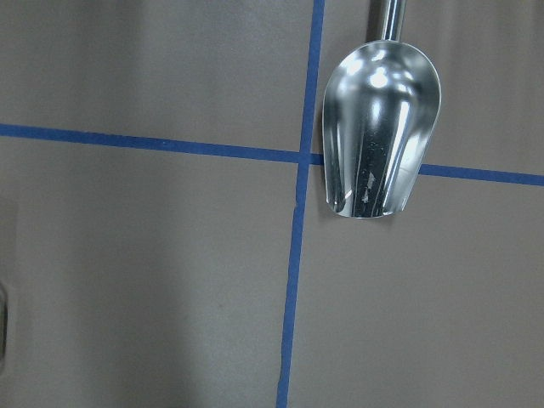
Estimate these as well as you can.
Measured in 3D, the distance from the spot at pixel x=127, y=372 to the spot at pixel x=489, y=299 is 34 cm.
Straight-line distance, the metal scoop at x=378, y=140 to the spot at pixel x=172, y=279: 21 cm.
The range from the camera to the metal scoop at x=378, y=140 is 32 cm.
